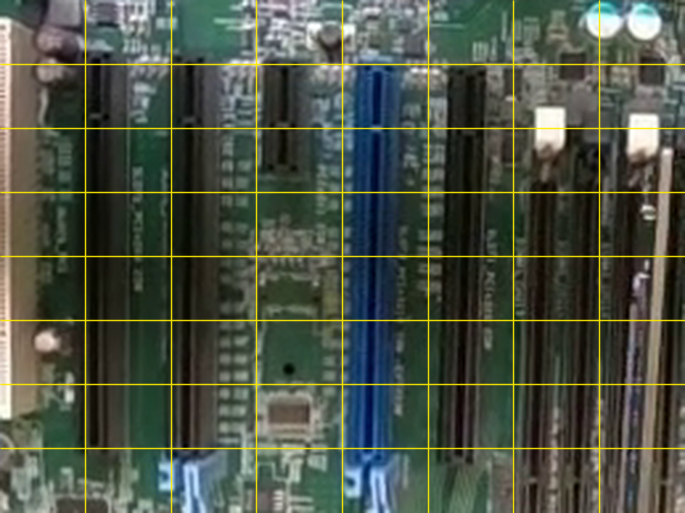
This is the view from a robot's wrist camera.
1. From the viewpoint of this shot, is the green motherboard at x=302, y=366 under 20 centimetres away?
no
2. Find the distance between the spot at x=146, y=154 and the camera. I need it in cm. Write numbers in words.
twenty-five centimetres
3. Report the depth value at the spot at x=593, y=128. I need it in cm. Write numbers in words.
twenty-two centimetres
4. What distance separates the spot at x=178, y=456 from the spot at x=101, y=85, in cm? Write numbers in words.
eight centimetres
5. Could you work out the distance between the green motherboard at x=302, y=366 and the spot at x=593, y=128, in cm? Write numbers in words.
nine centimetres
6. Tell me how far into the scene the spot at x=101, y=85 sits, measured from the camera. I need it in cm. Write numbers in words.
twenty-four centimetres
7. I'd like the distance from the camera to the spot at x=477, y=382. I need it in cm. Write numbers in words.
twenty-four centimetres
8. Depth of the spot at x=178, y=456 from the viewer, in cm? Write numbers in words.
twenty-four centimetres
